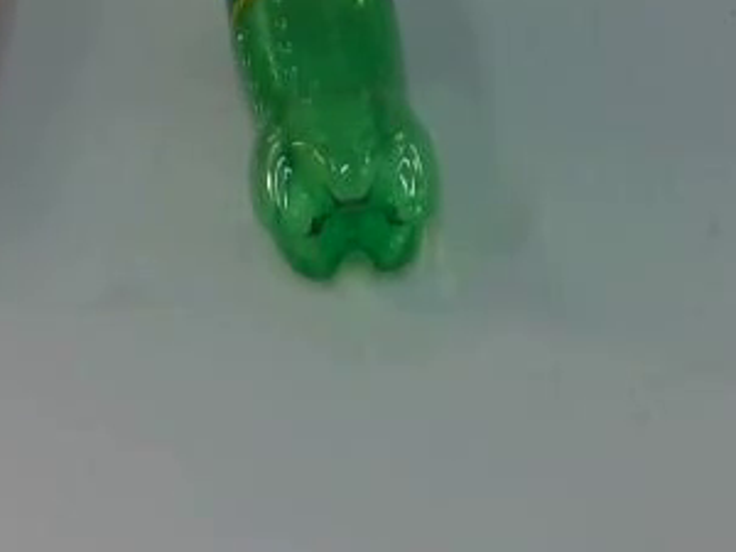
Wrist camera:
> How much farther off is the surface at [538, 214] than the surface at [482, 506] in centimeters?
7.3
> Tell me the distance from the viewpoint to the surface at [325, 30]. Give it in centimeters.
51.1
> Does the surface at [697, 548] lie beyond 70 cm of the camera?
No
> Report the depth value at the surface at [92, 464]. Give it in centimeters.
46.5
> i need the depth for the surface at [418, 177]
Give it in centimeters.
48.7
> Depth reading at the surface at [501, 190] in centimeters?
53.0
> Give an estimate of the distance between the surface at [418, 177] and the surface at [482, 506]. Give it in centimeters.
11.0
